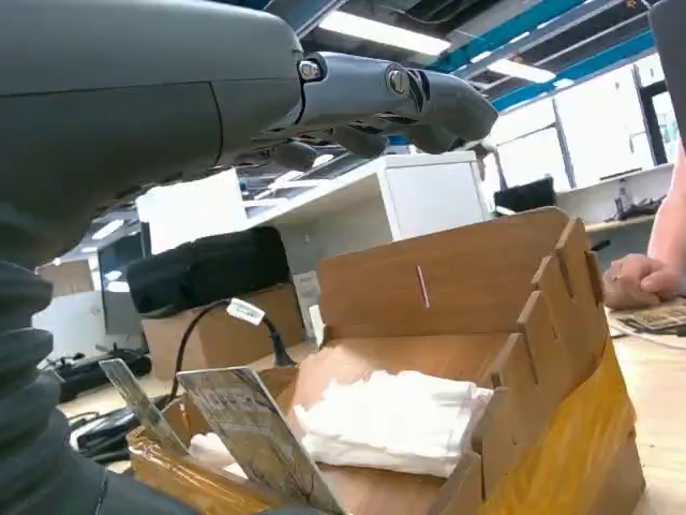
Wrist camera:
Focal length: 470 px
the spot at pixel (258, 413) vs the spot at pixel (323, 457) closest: The spot at pixel (258, 413).
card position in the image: (249, 429)
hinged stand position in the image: Not in frame.
